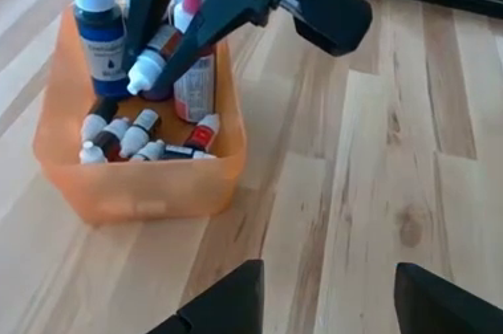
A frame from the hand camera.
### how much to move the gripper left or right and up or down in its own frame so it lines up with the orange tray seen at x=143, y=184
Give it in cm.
Go 11 cm to the left and 2 cm down.

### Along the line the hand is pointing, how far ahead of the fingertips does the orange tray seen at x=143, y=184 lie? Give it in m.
0.16 m forward.

